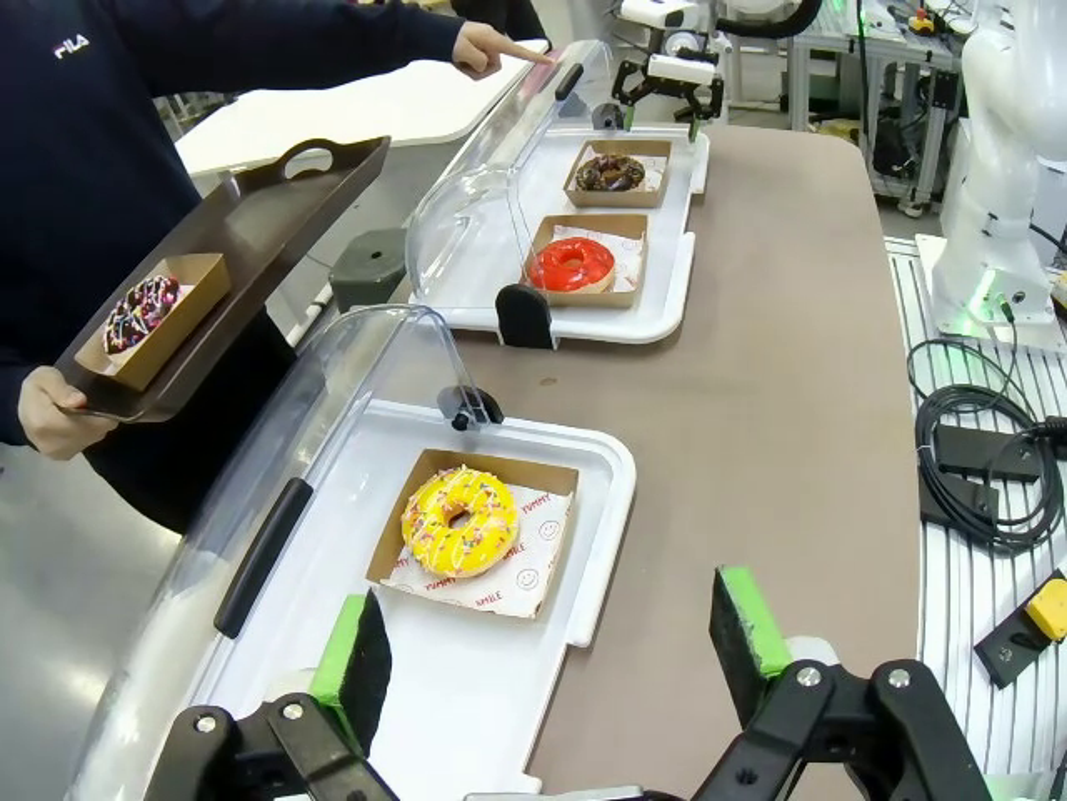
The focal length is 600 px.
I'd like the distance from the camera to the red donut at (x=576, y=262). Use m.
0.65 meters
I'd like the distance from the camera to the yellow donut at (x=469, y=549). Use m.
0.45 meters
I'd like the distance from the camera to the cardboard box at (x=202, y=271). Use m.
0.47 meters
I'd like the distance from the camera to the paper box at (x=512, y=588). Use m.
0.45 meters
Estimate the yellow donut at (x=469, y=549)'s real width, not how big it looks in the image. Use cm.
9 centimeters
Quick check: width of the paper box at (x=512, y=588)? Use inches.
6 inches
